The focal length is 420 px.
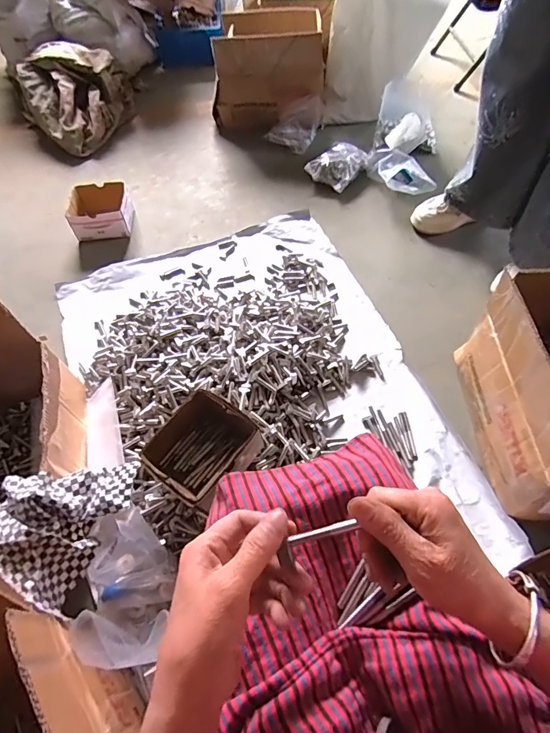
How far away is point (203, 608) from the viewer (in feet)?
0.802

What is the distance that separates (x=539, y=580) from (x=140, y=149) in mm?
1609

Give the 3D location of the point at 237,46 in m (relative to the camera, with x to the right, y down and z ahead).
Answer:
(-0.118, -0.998, 1.297)

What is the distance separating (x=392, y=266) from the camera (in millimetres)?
1106

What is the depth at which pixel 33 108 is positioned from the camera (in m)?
1.424

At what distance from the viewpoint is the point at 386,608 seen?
1.203 feet

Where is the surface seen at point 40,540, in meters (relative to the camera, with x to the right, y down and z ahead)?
(-0.310, 0.229, 0.550)

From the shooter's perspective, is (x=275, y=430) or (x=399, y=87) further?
(x=399, y=87)

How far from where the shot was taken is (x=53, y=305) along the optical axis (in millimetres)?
1059

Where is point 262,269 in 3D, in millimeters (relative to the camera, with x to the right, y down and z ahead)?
(-33, -253, 1092)

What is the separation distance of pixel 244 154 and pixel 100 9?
31.37 inches

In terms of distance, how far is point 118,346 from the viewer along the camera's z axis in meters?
0.929

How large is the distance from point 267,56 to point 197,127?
0.356 metres

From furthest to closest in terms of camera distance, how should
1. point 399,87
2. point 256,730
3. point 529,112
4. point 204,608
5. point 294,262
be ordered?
point 399,87
point 294,262
point 529,112
point 256,730
point 204,608

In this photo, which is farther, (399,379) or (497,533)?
(399,379)

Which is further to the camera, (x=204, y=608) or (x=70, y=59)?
(x=70, y=59)

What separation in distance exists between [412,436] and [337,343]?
0.263 metres

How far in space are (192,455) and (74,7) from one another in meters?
1.806

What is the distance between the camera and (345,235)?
1.164 meters

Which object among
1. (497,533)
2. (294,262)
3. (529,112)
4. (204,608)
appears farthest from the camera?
(294,262)

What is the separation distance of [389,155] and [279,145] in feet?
1.316

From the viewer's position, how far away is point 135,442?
0.776m

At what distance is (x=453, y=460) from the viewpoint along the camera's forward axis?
0.788 meters
